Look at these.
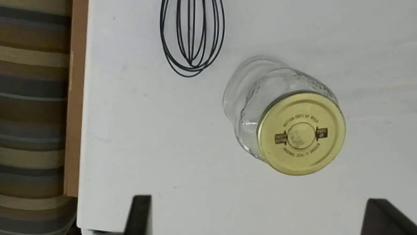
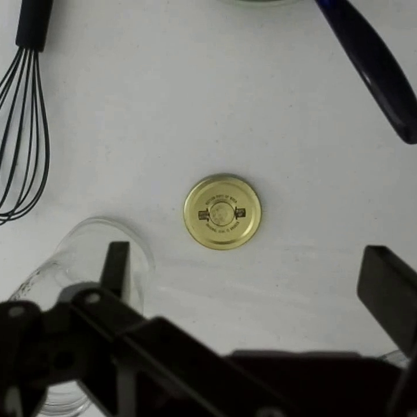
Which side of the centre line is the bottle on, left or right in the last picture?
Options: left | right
left
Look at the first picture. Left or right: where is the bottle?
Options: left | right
right
